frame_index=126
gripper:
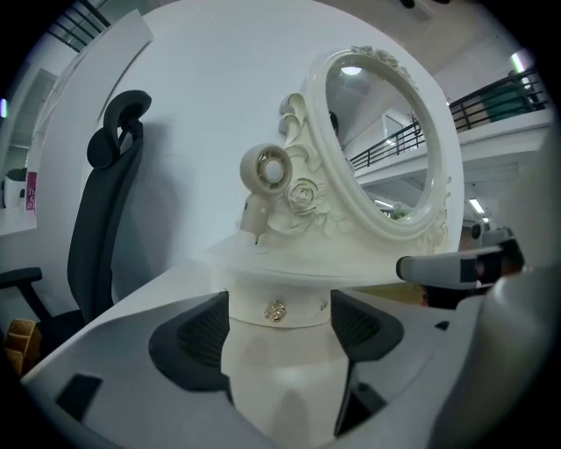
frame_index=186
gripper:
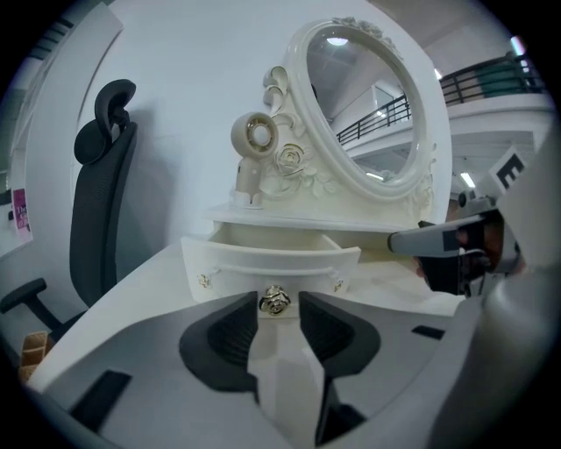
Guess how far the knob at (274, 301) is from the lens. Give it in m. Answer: 0.102 metres.
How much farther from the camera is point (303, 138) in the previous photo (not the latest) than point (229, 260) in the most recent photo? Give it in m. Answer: 0.139 metres.
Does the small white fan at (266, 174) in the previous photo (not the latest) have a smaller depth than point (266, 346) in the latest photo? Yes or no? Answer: No.
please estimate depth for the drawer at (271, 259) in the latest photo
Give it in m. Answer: 0.101 metres.
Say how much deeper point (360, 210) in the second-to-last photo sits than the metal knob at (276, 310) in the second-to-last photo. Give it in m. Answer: 0.107 metres.
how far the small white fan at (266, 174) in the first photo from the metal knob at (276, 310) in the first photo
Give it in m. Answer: 0.173 metres.
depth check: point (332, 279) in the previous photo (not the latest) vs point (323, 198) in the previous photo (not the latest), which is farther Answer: Point (323, 198) in the previous photo (not the latest).
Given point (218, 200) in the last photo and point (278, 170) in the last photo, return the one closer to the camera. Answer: Point (278, 170) in the last photo.
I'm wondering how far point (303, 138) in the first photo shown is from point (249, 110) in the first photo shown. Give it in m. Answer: 0.166 metres.
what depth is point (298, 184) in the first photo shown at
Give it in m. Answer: 0.239 metres.
